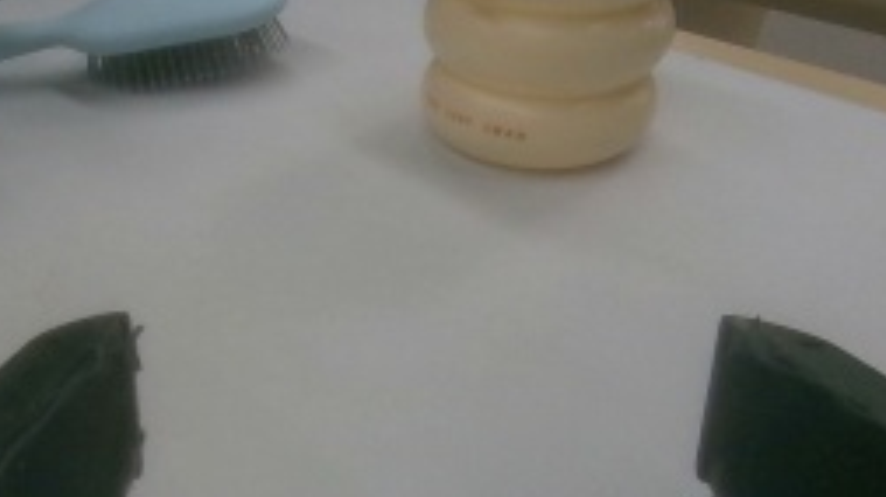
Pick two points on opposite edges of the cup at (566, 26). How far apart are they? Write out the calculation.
True span ≈ 9.9 cm
Endpoints: (425, 26), (674, 26)
Span in pixels = 674 - 425 = 249 px
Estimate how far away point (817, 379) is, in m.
0.077
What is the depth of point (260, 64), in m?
0.429
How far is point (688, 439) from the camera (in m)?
0.207
